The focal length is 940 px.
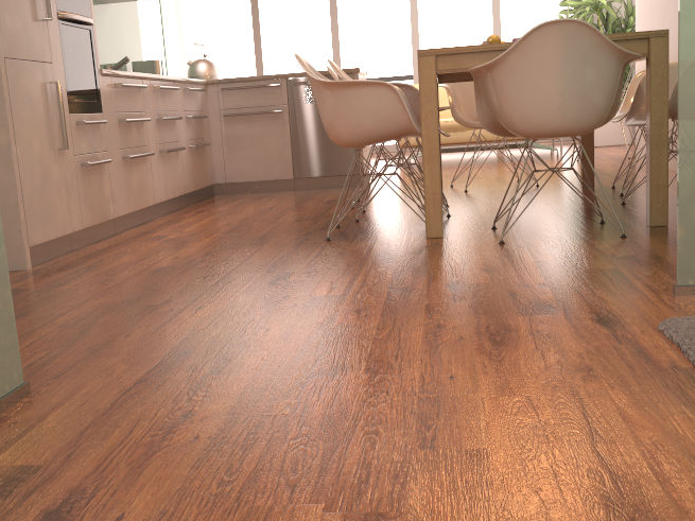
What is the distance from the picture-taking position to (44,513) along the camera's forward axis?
141 cm

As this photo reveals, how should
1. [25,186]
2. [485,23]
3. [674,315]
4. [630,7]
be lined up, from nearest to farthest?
[674,315], [25,186], [630,7], [485,23]

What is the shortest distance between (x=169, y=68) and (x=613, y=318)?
7.20 metres

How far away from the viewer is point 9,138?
3.94m

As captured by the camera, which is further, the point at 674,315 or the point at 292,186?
the point at 292,186

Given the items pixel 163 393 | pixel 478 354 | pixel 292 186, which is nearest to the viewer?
pixel 163 393

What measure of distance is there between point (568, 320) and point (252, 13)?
10.5m

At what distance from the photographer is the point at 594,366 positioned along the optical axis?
6.66 feet

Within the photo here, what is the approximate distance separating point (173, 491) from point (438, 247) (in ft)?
8.34

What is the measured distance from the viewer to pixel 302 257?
387 centimetres

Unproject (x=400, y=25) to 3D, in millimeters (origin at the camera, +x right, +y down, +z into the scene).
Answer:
(669, -2974, 12106)

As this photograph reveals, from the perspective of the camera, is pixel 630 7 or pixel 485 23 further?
pixel 485 23

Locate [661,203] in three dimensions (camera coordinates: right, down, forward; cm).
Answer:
(133, -24, 406)

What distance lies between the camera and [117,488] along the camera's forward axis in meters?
1.49

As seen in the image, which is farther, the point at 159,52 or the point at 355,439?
the point at 159,52

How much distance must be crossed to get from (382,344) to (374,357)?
0.12 meters

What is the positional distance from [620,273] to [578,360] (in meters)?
1.07

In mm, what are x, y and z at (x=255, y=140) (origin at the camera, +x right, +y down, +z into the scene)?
(-725, -937, 7366)

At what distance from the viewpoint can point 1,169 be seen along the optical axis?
397cm

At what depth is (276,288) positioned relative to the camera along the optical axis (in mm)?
3204

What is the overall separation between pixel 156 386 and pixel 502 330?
89 cm

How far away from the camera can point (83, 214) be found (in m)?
4.69

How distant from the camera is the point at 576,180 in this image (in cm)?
654
